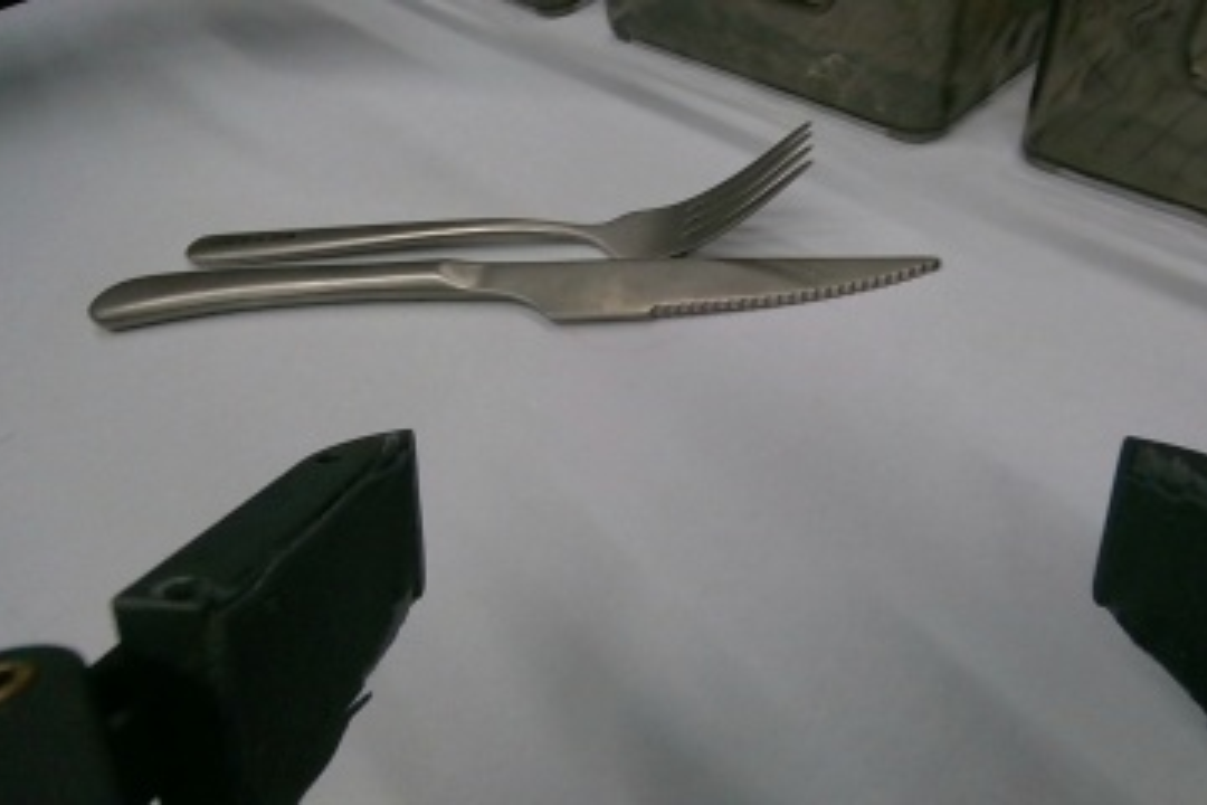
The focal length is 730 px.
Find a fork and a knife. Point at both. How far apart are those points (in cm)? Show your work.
Fork: at (665, 229), depth: about 19.7 cm
Knife: at (588, 290), depth: about 18.5 cm
Offset in the image plane: about 2.7 cm
Depth offset = 19.7 - 18.5 = 1.2 cm
Distance = sqrt(offset in the image plane^2 + depth offset^2) = sqrt(2.7^2 + 1.2^2) = 3.0 cm
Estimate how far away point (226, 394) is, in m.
0.18
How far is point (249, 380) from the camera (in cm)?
18.5
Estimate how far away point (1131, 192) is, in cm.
18.6
